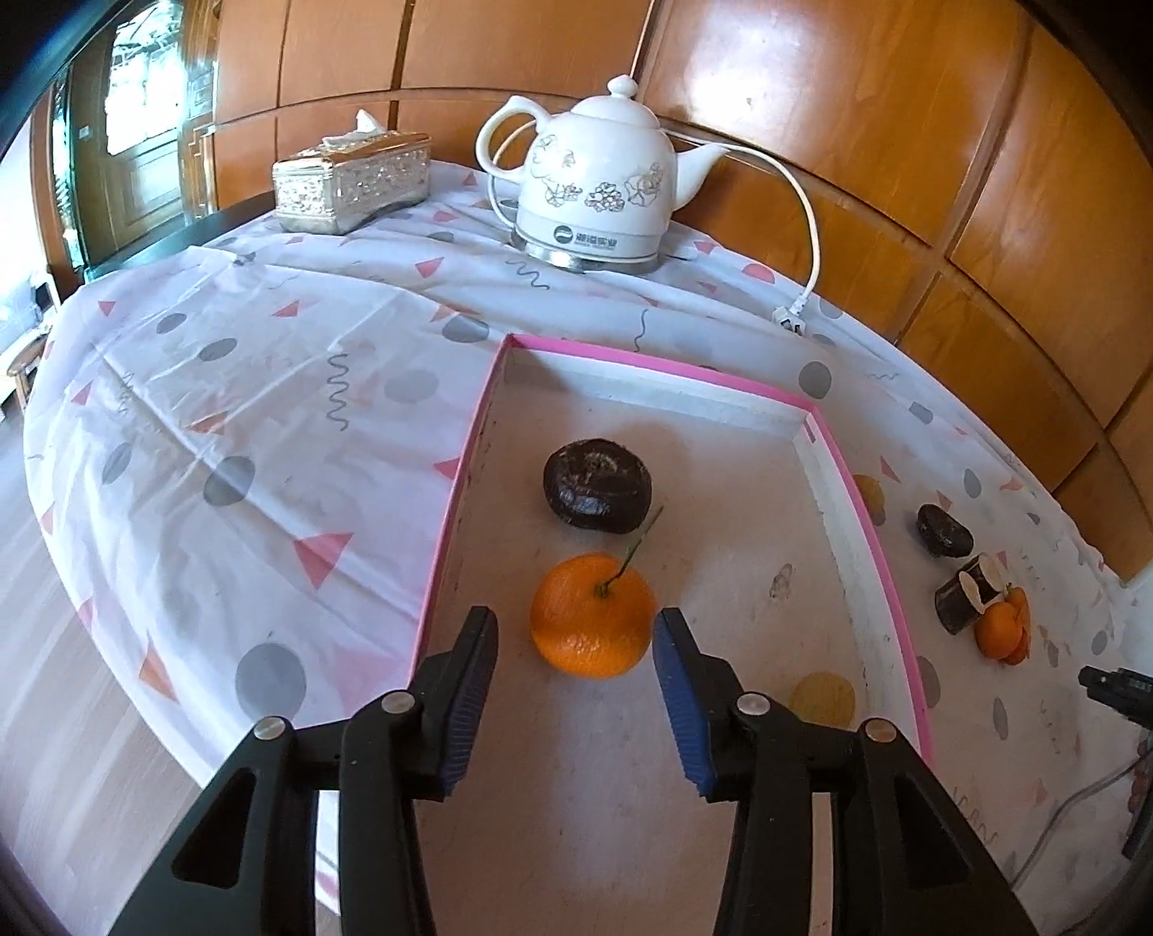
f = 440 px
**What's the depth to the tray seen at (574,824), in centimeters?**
11.2 centimeters

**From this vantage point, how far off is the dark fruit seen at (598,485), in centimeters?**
17.1 centimeters

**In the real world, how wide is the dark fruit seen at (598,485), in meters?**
0.043 meters

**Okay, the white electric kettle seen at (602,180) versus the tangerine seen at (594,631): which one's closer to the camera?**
the tangerine

